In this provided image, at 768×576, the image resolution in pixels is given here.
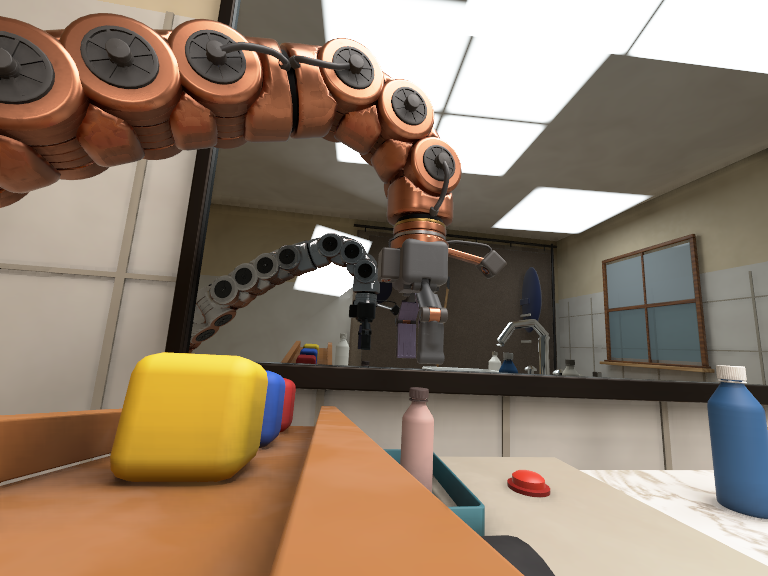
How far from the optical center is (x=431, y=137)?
387 mm

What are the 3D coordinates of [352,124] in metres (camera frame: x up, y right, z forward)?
(0.179, -0.035, 0.372)

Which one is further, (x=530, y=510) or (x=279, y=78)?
(x=530, y=510)

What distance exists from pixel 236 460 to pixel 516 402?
72.6cm

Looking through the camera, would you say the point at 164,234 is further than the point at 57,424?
Yes

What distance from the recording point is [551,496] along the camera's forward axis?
0.422 metres

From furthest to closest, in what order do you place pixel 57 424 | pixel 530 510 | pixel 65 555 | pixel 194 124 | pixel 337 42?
pixel 530 510
pixel 337 42
pixel 194 124
pixel 57 424
pixel 65 555

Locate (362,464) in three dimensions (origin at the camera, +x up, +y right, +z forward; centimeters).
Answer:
(-3.1, -0.4, 6.0)

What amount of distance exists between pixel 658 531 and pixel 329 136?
56.2 cm

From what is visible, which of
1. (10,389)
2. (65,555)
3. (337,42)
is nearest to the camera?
(65,555)

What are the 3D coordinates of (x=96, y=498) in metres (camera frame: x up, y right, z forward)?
(-0.071, -0.097, 0.115)

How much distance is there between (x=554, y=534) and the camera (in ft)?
1.093

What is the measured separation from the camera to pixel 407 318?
0.445 m

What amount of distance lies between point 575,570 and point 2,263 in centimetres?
97.2

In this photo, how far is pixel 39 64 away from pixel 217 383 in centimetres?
28.2

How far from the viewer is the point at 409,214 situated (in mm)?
390

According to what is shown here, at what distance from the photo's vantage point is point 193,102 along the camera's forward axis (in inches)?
11.60

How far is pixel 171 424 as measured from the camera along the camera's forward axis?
137 millimetres

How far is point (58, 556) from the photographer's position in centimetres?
7.4

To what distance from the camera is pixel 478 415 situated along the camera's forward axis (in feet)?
2.396

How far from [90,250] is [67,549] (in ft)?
2.550

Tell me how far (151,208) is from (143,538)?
0.766 meters

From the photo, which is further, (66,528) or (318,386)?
(318,386)
